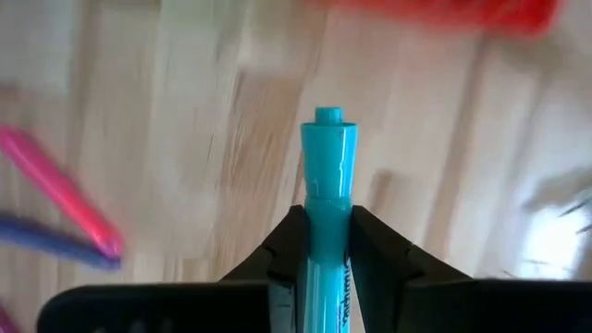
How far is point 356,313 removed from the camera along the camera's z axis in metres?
0.199

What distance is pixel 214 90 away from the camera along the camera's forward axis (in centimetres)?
16.8

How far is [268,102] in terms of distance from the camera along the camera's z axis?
17.2 cm

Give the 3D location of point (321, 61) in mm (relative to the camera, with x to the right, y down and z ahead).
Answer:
(12, -60, 171)

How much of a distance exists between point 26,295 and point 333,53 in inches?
9.18

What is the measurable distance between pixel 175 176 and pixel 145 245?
48mm

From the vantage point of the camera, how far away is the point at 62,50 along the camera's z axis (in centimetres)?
15.7

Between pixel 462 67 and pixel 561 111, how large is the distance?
74 millimetres

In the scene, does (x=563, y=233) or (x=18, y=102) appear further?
(x=563, y=233)

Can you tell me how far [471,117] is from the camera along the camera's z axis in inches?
7.30

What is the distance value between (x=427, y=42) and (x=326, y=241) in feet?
0.465

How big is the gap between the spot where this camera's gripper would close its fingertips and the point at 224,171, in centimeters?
8.9

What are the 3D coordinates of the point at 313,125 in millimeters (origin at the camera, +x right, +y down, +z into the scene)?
(4, -13, 91)

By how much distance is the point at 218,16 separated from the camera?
16.1 centimetres

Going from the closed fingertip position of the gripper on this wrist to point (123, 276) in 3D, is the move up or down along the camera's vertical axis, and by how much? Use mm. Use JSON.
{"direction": "down", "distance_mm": 48}

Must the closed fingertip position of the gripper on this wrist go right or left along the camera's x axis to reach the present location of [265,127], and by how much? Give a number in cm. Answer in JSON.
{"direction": "left", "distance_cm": 3.0}

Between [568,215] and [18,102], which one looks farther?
[568,215]

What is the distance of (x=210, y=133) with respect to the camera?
0.172 meters

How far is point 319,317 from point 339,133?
59mm

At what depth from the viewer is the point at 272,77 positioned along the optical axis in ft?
0.557

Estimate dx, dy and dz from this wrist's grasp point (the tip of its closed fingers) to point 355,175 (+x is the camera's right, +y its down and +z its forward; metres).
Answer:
(0.024, -0.014, 0.076)

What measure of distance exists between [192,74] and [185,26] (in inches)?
0.98

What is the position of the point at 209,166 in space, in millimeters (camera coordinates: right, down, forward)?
(-53, -1, 176)

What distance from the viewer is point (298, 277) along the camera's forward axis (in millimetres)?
66
